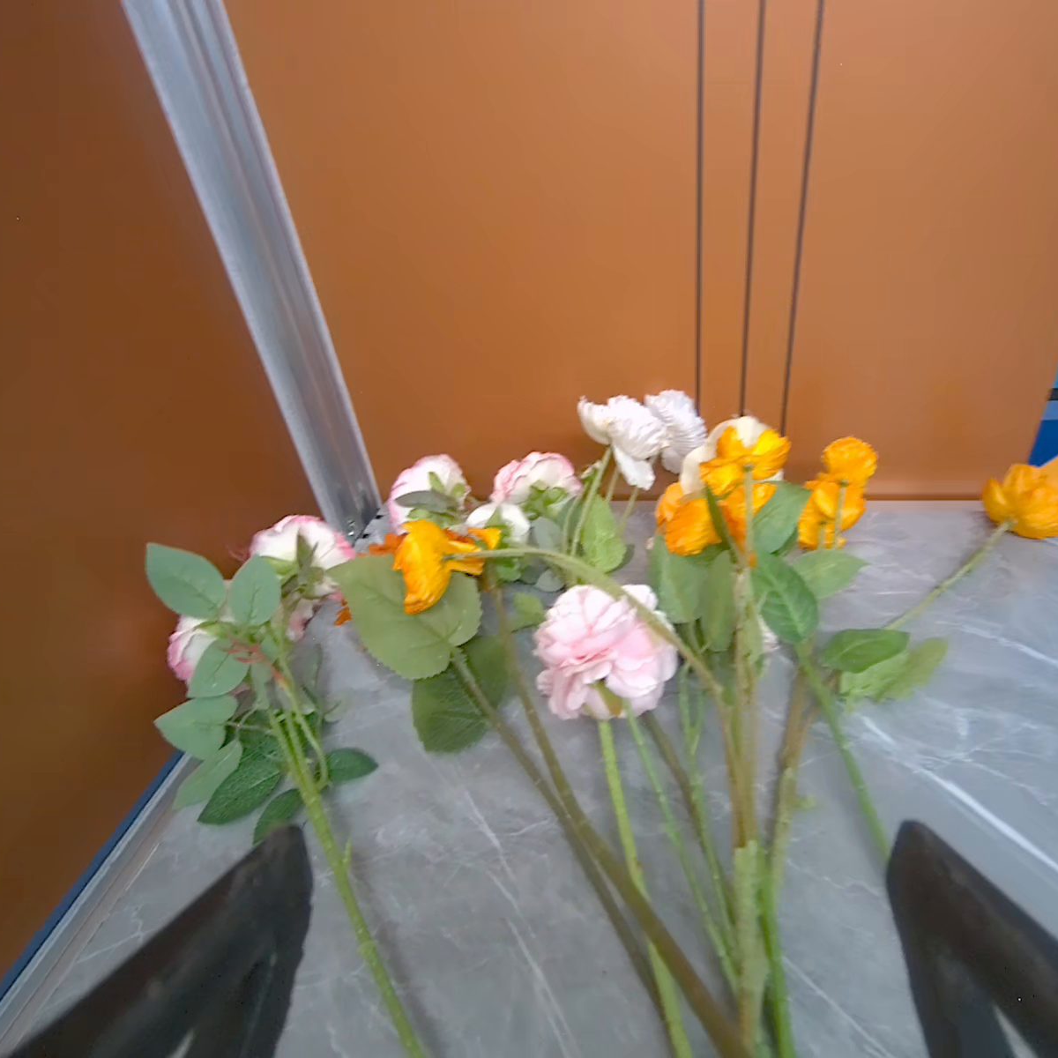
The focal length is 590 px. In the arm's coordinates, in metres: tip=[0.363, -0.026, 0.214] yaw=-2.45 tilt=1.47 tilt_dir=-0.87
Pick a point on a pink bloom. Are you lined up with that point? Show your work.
Pink bloom: pixel (597, 644)
Spot straight below the gripper: below the image
Gap right in the image ≈ -0.007 m
Gap up in the image ≈ 0.167 m
Image right, in the arm's axes = (cos(yaw), sin(yaw)) = (cos(-2.45), sin(-2.45)) = (-0.770, -0.638)
Image up, in the arm's axes = (-sin(yaw), cos(yaw)) = (0.638, -0.770)
Move = gap right × image right + gap up × image up = -0.007 × (-0.770, -0.638) + 0.167 × (0.638, -0.770) = (0.112, -0.124) m
Target = tip + move = (0.363, -0.026) + (0.112, -0.124) = (0.475, -0.150) m
Distance to move = √(0.112² + (-0.124)²) = 0.167 m
Lined up (within 0.02 m)? 0.167 ≥ 0.02, so no
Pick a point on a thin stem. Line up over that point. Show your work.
Thin stem: pixel (608, 747)
Spot straight below the gripper: below the image
Gap right in the image ≈ -0.004 m
Gap up in the image ≈ 0.152 m
Image right, in the arm's axes = (cos(yaw), sin(yaw)) = (cos(-2.45), sin(-2.45)) = (-0.770, -0.638)
Image up, in the arm's axes = (-sin(yaw), cos(yaw)) = (0.638, -0.770)
Move = gap right × image right + gap up × image up = -0.004 × (-0.770, -0.638) + 0.152 × (0.638, -0.770) = (0.100, -0.114) m
Target = tip + move = (0.363, -0.026) + (0.100, -0.114) = (0.463, -0.140) m
Distance to move = √(0.100² + (-0.114)²) = 0.152 m
Lined up already (within 0.02 m)? 0.152 ≥ 0.02, so no
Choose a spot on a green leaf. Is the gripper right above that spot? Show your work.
Green leaf: pixel (185, 578)
Spot straight below the gripper: below the image
Gap right in the image ≈ -0.266 m
Gap up in the image ≈ 0.245 m
Image right, in the arm's axes = (cos(yaw), sin(yaw)) = (cos(-2.45), sin(-2.45)) = (-0.770, -0.638)
Image up, in the arm's axes = (-sin(yaw), cos(yaw)) = (0.638, -0.770)
Move = gap right × image right + gap up × image up = -0.266 × (-0.770, -0.638) + 0.245 × (0.638, -0.770) = (0.361, -0.019) m
Target = tip + move = (0.363, -0.026) + (0.361, -0.019) = (0.724, -0.045) m
Distance to move = √(0.361² + (-0.019)²) = 0.361 m
Lined up (within 0.02 m)? 0.361 ≥ 0.02, so no
